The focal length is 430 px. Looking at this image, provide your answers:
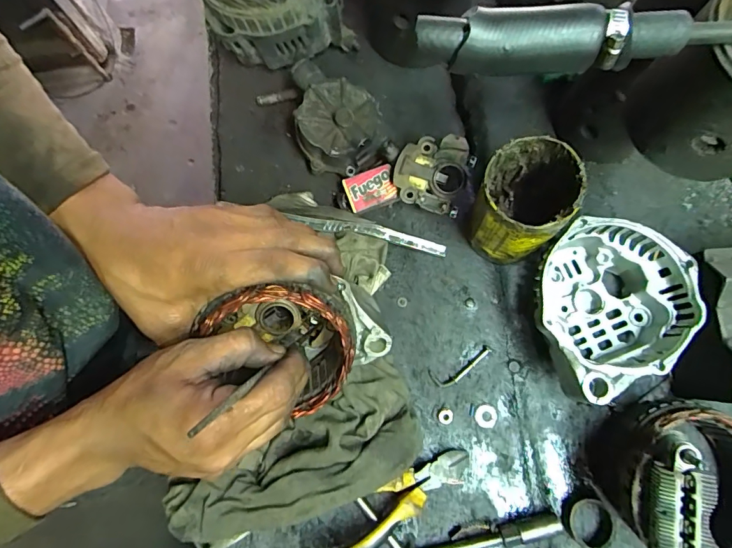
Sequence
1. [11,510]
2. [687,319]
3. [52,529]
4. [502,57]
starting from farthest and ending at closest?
[52,529]
[687,319]
[11,510]
[502,57]

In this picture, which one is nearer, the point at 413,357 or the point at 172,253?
the point at 172,253

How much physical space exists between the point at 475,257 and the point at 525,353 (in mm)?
104

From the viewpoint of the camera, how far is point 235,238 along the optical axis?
0.292m

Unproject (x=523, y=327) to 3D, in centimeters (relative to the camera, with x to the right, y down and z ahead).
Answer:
(15.0, 5.1, 41.1)

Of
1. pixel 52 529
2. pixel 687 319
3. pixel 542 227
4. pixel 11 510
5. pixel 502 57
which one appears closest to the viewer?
pixel 502 57

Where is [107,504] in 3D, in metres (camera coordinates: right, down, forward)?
(-0.687, 0.613, 1.146)

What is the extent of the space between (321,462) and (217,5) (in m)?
0.422

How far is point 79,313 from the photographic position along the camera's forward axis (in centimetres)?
29.8

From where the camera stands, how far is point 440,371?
0.407 meters

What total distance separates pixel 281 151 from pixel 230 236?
210 mm

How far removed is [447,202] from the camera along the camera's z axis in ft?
1.385

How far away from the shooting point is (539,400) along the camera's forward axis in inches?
15.70

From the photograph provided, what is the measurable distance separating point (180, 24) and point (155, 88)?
0.887 ft

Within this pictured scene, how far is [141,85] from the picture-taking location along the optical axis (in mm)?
1479

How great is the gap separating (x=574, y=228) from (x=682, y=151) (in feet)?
0.356

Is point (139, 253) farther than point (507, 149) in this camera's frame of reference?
No

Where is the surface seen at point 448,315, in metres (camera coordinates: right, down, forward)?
(0.081, 0.040, 0.421)

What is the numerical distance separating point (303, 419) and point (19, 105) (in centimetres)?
29.1

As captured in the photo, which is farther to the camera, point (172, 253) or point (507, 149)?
point (507, 149)

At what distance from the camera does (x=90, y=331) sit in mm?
307

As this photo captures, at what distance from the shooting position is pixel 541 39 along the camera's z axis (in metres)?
0.206

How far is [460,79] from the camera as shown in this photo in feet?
1.604
